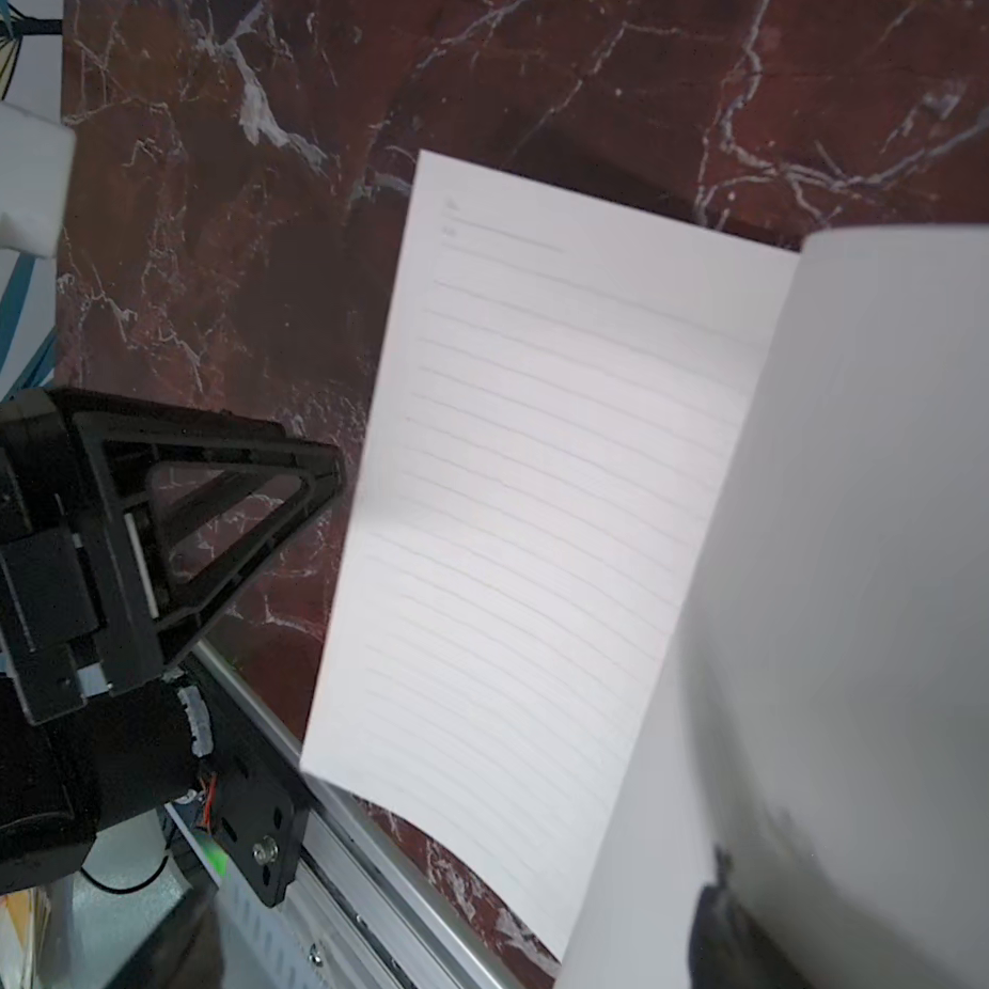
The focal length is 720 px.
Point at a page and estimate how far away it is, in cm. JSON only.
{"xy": [578, 316], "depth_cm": 21.5}
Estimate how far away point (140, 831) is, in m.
0.455
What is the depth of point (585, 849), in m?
0.234
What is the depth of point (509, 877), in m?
0.259
